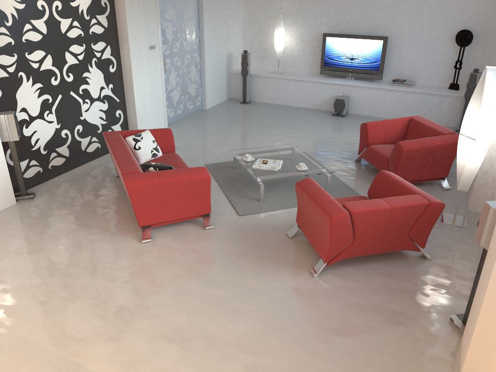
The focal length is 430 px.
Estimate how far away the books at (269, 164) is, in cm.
581.3
